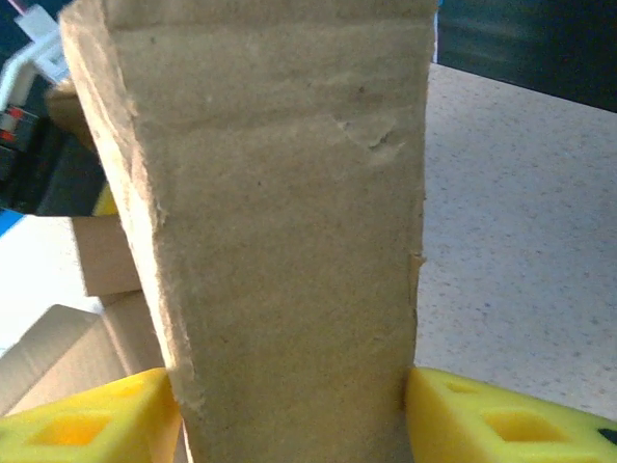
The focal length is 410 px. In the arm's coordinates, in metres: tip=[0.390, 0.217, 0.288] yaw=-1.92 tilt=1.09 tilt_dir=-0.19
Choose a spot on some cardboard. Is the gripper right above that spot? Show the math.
Cardboard: pixel (256, 113)
Going straight down, the gripper lands at: (292, 388)
Error right in the picture ≈ 0.009 m, ignoring height (the point only appears left of the landing spot because of the viewpoint)
Error up in the picture ≈ 0.030 m
Picture right, in the arm's axes = (cos(yaw), sin(yaw)) = (cos(-1.92), sin(-1.92)) = (-0.342, -0.940)
Picture up, in the arm's axes = (-sin(yaw), cos(yaw)) = (0.940, -0.342)
Move = error right × picture right + error up × picture up = 0.009 × (-0.342, -0.940) + 0.030 × (0.940, -0.342) = (0.025, -0.019) m
New position = tip + move = (0.390, 0.217) + (0.025, -0.019) = (0.415, 0.198) m
Length of the move = √(0.025² + (-0.019)²) = 0.031 m
Lined up (within 0.02 m)? 0.031 ≥ 0.02, so no
